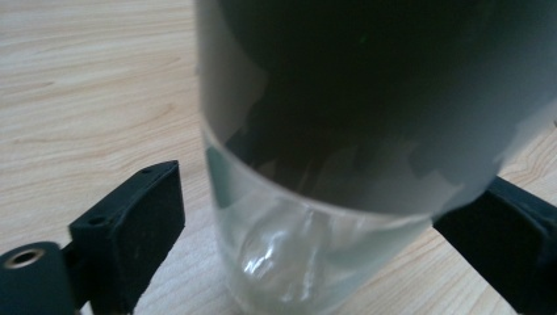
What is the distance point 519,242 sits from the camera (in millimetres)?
63

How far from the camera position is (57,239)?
0.474 feet

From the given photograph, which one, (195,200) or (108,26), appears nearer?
(195,200)

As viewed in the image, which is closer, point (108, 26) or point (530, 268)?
point (530, 268)

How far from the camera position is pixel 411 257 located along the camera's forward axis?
0.529ft

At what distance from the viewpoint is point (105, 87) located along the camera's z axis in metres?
0.219

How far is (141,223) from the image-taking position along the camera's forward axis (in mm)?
72

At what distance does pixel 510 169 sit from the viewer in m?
0.215

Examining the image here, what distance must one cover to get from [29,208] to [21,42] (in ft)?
0.579

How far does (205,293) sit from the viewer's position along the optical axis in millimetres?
138

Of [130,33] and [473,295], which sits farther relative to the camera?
[130,33]

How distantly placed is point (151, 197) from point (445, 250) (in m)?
0.166

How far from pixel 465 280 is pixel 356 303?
2.67 inches

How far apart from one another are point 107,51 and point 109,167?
0.436 ft

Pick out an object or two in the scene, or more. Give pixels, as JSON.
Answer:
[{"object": "jar", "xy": [342, 131]}]

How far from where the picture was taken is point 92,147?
0.597 feet

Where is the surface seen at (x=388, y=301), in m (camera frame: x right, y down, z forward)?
(0.056, 0.073, 0.145)

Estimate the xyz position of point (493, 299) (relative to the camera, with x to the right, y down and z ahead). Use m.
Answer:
(0.115, 0.076, 0.151)
